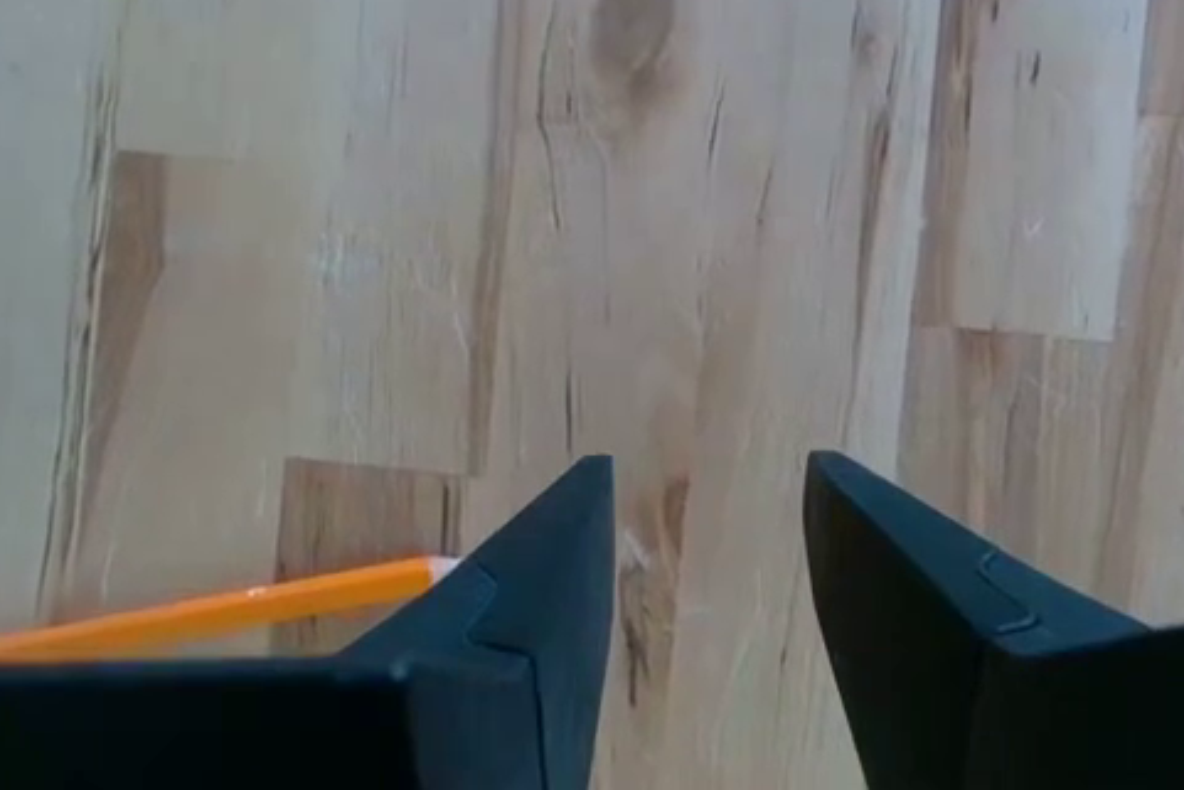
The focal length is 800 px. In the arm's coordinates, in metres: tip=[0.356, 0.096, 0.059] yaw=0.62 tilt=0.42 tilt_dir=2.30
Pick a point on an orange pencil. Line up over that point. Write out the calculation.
Orange pencil: pixel (148, 628)
Where the gripper would land: (695, 454)
Gap right in the picture ≈ -0.119 m
Gap up in the picture ≈ -0.038 m
Picture right, in the arm's axes = (cos(yaw), sin(yaw)) = (cos(0.62), sin(0.62)) = (0.814, 0.581)
Picture up, in the arm's axes = (-sin(yaw), cos(yaw)) = (-0.581, 0.814)
Move = gap right * picture right + gap up * picture up = -0.119 * (0.814, 0.581) + (-0.038) * (-0.581, 0.814) = (-0.075, -0.100) m
Target = tip + move = (0.356, 0.096) + (-0.075, -0.100) = (0.281, -0.004) m
Length of the move = sqrt((-0.075)^2 + (-0.100)^2) = 0.125 m
Already lined up (within 0.02 m)? 0.125 >= 0.02, so no
